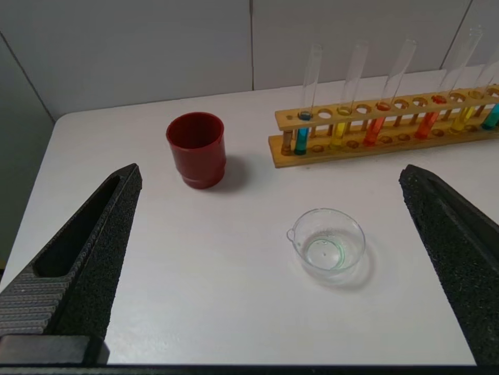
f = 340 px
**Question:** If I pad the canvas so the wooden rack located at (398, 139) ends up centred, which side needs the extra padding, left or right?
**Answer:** Right.

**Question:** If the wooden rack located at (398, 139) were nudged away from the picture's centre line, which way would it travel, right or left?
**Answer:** Right.

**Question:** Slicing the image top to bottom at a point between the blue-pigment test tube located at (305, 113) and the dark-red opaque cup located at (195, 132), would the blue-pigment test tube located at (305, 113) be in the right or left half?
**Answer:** Right.

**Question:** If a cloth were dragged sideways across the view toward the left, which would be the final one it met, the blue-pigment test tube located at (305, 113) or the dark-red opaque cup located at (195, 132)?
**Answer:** The dark-red opaque cup.

